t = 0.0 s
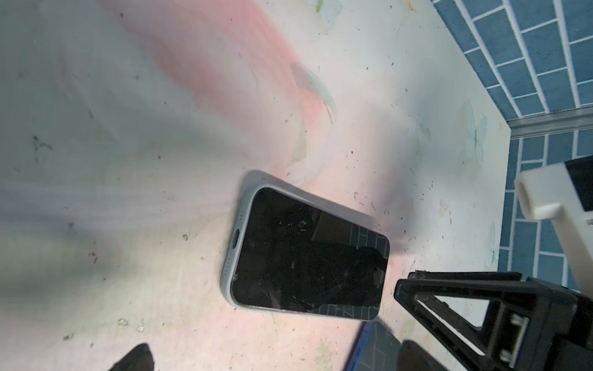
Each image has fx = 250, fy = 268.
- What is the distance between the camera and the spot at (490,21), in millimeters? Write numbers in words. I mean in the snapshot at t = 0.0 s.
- four hundred four millimetres
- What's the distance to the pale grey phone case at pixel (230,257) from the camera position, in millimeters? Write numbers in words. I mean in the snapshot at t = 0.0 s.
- one hundred forty-six millimetres
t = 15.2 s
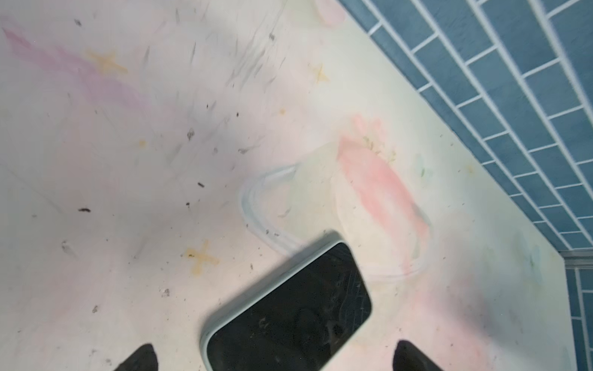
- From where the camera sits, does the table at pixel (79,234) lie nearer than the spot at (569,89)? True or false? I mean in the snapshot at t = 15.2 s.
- true
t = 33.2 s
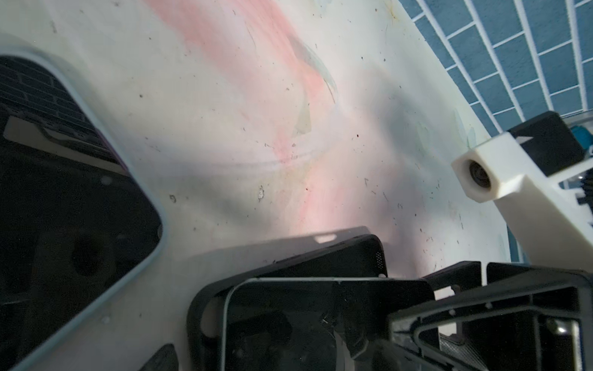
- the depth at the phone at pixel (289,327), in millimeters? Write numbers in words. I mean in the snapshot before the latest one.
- one hundred eighty-one millimetres
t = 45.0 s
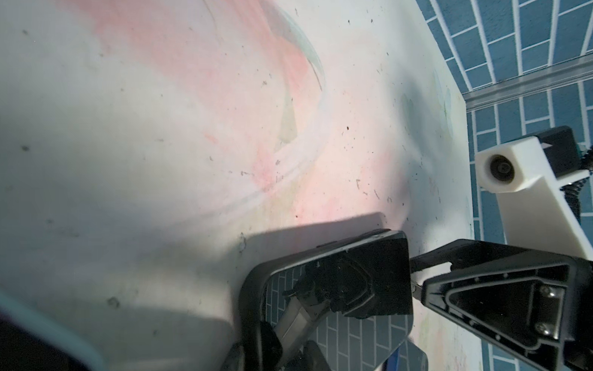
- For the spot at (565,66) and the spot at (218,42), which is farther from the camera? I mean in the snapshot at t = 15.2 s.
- the spot at (565,66)
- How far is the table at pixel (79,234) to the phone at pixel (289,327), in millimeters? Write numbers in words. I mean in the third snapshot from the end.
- one hundred forty-eight millimetres
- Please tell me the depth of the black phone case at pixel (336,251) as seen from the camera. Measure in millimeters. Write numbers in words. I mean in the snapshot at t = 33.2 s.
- one hundred sixty-one millimetres
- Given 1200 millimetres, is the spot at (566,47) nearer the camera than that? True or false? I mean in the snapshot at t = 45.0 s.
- true
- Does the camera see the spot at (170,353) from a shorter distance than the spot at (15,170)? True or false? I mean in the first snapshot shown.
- false
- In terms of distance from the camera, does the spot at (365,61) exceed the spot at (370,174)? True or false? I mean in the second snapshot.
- true
